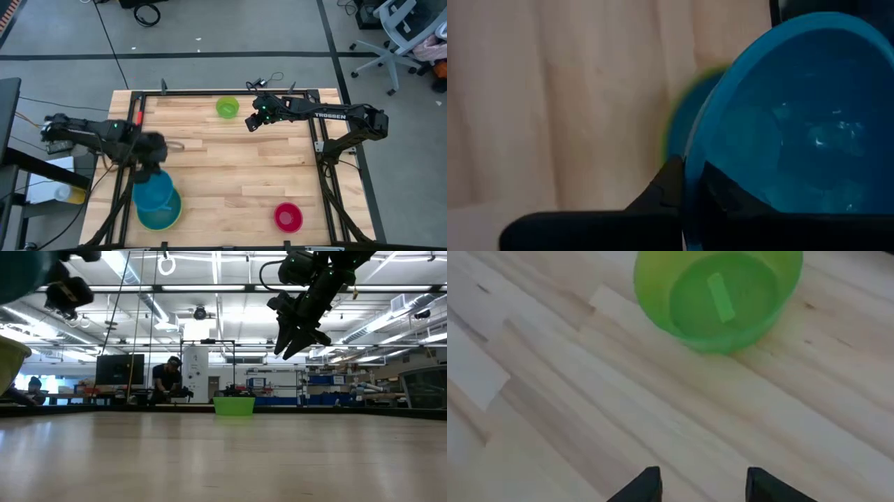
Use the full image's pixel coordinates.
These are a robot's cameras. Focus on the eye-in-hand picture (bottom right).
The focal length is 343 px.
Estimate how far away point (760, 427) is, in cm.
24.7
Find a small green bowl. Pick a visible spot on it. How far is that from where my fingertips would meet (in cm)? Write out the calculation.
Where the fingertips would meet: at (704, 478), depth ≈ 10.9 cm
Small green bowl: at (717, 283), depth ≈ 28.2 cm
Forward = object depth − fingertip depth = 28.2 − 10.9 = 17.3 cm
Right of the fingertips ≈ 2.7 cm
Down from the fingertips ≈ -13.3 cm
Distance = √(forward² + right² + down²) = √(17.3² + 2.7² + (-13.3)²) = 22.0 cm
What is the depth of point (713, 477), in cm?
24.7
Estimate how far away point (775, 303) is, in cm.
26.5
